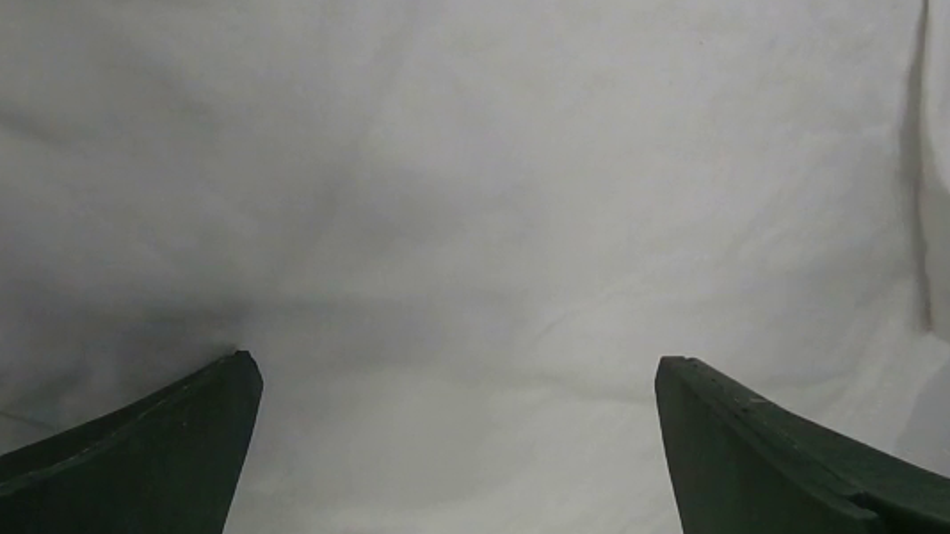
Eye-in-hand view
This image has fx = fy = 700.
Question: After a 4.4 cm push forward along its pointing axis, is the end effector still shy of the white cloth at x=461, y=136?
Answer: Yep.

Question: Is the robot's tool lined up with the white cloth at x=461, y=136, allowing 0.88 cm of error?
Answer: Nope.

